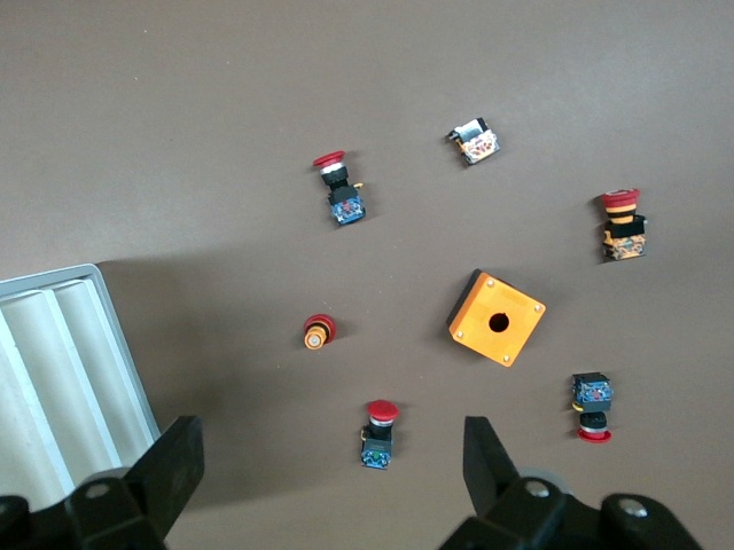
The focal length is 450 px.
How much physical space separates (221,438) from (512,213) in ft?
1.504

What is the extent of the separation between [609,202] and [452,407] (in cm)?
30.0

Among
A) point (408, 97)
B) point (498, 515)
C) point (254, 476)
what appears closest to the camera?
point (498, 515)

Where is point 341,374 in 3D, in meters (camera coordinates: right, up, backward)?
(-0.036, -0.117, -0.553)

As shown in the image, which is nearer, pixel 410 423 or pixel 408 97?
pixel 408 97

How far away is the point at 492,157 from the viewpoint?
0.500m

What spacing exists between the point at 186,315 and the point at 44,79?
31.2 cm

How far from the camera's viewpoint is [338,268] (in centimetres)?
52.9

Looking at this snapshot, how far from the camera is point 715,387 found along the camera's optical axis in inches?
21.18

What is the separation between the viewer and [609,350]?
535mm

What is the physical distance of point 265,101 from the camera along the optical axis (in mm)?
498

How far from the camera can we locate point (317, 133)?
1.647ft

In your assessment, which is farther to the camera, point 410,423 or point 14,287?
point 410,423

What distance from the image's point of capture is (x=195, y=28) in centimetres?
48.7

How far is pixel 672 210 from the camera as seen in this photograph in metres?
0.504

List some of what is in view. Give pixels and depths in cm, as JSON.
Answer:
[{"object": "red push button", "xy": [380, 432], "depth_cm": 53.8}]

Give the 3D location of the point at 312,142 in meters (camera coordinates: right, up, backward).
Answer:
(-0.066, 0.156, -0.504)

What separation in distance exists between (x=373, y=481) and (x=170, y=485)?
500 millimetres
